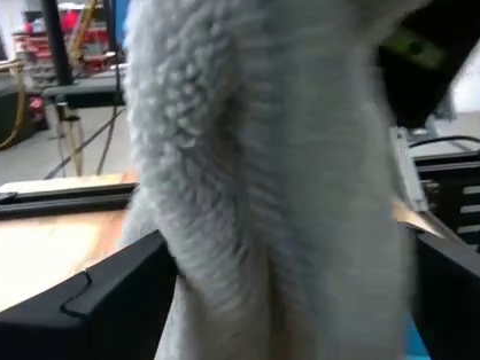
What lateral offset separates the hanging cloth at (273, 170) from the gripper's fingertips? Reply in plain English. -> 0.6 centimeters to the left to line up with the hanging cloth at (273, 170).
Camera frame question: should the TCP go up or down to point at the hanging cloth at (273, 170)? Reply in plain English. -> Go up.
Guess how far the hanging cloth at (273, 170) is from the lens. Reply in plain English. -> Depth: 7.9 centimeters.
